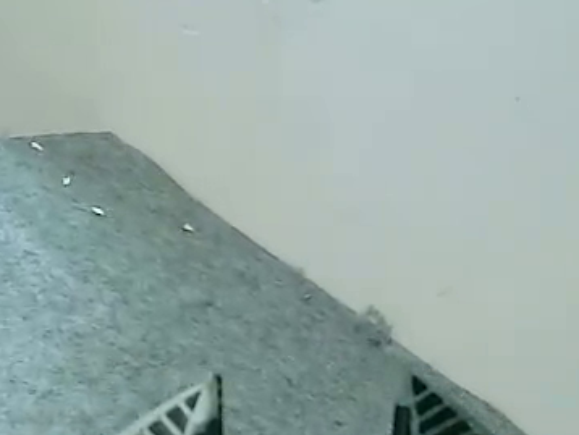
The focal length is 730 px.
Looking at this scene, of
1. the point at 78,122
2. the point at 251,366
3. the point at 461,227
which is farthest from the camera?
the point at 78,122

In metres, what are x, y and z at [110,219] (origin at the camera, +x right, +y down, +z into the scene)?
(-0.129, 0.002, 0.532)

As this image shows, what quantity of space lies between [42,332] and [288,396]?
14.6cm

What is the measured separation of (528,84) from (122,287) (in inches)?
12.08

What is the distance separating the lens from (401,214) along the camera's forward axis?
583 mm

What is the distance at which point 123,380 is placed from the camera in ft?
1.261

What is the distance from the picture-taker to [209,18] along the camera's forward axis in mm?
644

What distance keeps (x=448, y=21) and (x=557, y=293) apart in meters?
0.211

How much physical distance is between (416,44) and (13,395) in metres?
0.370

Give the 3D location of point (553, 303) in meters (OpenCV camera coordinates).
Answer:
(0.195, 0.063, 0.532)

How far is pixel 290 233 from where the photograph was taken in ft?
2.098

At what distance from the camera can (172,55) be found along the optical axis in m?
0.674

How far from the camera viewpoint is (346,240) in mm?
614

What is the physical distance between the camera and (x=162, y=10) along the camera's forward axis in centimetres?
67.0

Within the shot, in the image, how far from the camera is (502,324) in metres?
0.555

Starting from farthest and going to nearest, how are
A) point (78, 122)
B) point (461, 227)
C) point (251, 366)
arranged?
point (78, 122) → point (461, 227) → point (251, 366)

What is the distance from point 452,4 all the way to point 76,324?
337mm

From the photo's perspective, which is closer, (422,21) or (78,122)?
(422,21)

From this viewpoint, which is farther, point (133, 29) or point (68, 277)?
point (133, 29)

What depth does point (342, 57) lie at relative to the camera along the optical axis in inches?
23.04

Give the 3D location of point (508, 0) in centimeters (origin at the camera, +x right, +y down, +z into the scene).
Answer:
(14.9, -14.6, 50.8)

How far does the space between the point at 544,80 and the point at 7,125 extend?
569 mm
